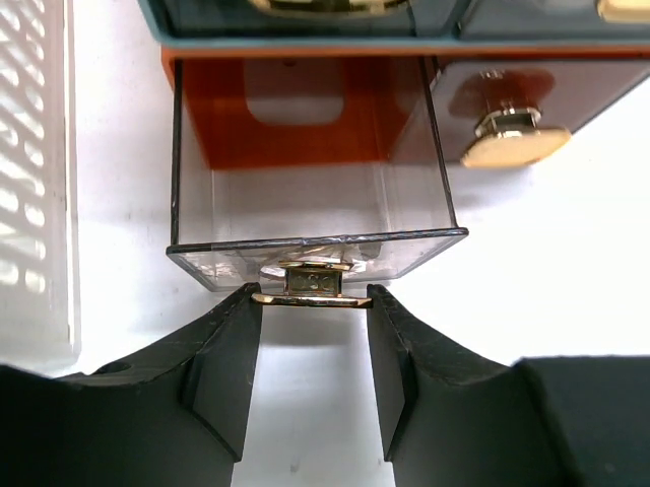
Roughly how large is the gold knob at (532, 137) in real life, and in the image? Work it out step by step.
Physical size ≈ 3.6 cm
Opposite edges: (477, 137), (570, 137)
Size in pixels = 570 - 477 = 93 px
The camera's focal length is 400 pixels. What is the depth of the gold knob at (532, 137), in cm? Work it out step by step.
Depth = focal length * physical size / size in pixels = 400 * 3.6 / 93 = 15.5 cm
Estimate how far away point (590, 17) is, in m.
0.108
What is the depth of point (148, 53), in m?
0.192
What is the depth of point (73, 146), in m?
0.173
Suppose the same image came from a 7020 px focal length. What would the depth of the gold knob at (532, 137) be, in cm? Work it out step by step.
Depth = focal length * physical size / size in pixels = 7020 * 3.6 / 93 = 271.7 cm
